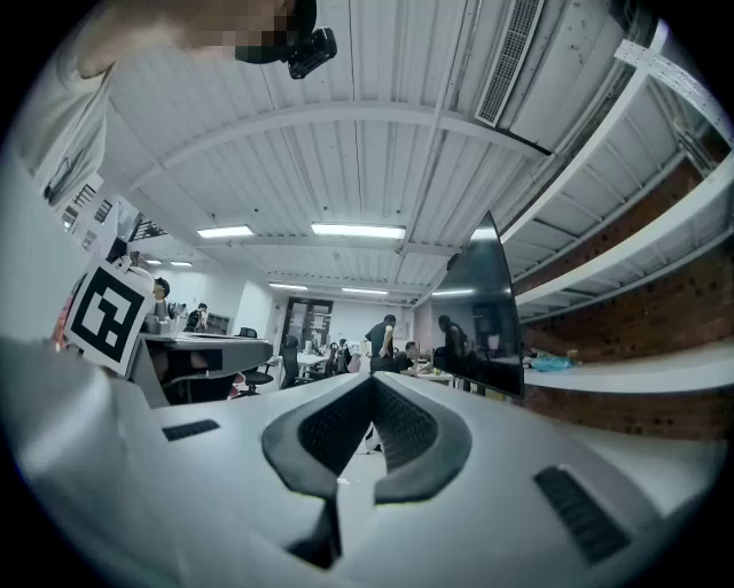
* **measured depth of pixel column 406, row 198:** 2.0 meters
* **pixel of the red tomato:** Not in the image
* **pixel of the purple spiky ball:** Not in the image
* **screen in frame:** Yes
